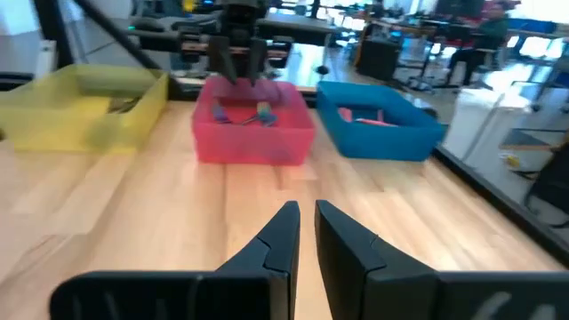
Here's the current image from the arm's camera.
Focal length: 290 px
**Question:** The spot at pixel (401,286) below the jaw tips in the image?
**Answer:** Yes.

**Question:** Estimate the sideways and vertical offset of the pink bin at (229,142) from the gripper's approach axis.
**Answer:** Aligning the claw with the pink bin at (229,142) in the tool frame takes 88 millimeters left and 66 millimeters down.

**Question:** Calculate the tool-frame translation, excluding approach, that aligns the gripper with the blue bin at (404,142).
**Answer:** It's 198 millimeters right and 88 millimeters down in the gripper's frame.

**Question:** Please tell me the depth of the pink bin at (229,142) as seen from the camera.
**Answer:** Maybe 419 millimeters.

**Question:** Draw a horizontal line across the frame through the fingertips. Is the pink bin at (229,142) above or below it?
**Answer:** In the frame, the pink bin at (229,142) is above the fingertips.

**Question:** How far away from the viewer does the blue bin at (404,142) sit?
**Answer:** About 494 millimeters from the camera.

